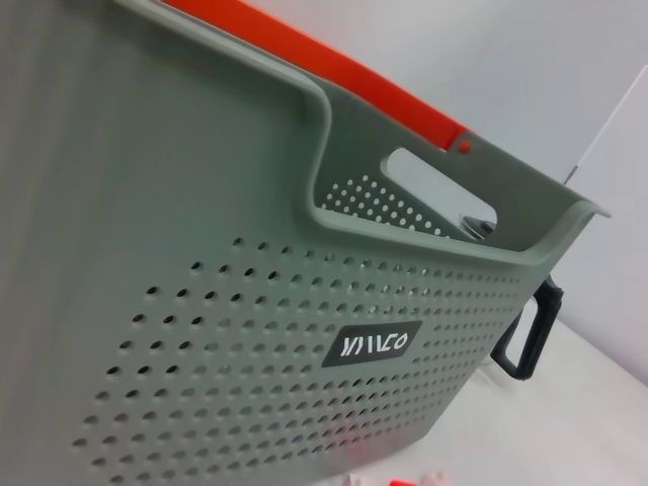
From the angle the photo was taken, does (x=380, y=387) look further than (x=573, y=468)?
No

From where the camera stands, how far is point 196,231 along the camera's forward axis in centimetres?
17.5

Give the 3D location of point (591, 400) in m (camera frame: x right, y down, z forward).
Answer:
(0.300, 0.168, 0.681)

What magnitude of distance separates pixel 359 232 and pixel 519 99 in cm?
59.2

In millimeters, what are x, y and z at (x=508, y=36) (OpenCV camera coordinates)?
(198, -217, 643)

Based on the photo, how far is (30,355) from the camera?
0.561 ft

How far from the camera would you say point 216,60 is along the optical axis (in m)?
0.14

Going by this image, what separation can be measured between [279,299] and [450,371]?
0.578 ft

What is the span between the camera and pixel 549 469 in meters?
0.49

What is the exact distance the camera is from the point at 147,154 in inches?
6.00

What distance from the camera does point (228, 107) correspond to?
0.510 ft

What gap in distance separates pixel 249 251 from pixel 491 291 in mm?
172

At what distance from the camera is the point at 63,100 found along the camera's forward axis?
0.460 ft

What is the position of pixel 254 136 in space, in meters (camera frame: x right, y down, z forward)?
(-0.017, -0.030, 0.166)

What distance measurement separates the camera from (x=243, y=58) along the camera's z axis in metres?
0.14

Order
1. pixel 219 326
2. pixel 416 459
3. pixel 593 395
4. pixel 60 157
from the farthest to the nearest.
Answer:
pixel 593 395 → pixel 416 459 → pixel 219 326 → pixel 60 157

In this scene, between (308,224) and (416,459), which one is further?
(416,459)

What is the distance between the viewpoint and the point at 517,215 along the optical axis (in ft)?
1.37

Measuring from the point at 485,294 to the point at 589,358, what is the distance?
1.930ft

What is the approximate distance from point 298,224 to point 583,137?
0.81m

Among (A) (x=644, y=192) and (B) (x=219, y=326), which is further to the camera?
(A) (x=644, y=192)

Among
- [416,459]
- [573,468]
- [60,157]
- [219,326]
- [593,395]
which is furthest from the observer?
[593,395]

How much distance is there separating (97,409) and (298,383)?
82 millimetres
